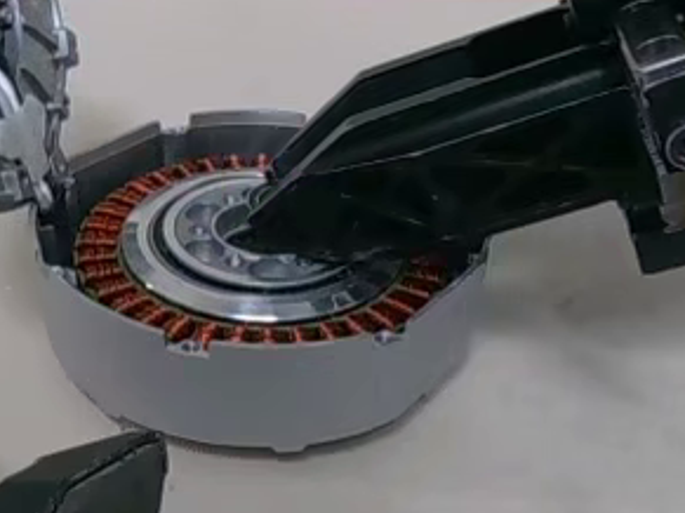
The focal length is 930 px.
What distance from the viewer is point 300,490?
5.98 inches

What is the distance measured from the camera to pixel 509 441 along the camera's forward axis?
166 mm

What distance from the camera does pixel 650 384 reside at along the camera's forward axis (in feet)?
0.598

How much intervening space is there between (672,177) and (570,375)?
52 mm

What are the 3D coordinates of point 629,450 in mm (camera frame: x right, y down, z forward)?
(53, 36, 167)

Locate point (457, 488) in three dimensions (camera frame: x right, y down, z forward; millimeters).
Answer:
(20, 40, 156)

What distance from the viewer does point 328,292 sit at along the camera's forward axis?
0.163m

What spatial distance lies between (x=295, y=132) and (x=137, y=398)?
0.075 meters

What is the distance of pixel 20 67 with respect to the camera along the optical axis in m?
0.173

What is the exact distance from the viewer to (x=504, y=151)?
0.151 meters

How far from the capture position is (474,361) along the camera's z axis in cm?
18.3

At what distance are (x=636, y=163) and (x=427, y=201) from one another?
3.5 centimetres

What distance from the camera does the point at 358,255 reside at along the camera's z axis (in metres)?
0.171

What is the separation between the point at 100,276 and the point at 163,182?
0.108 feet

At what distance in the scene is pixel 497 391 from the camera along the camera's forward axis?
0.177 meters

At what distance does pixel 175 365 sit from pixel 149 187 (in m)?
0.053

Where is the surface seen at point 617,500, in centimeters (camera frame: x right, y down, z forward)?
(4.8, 4.3, 15.8)
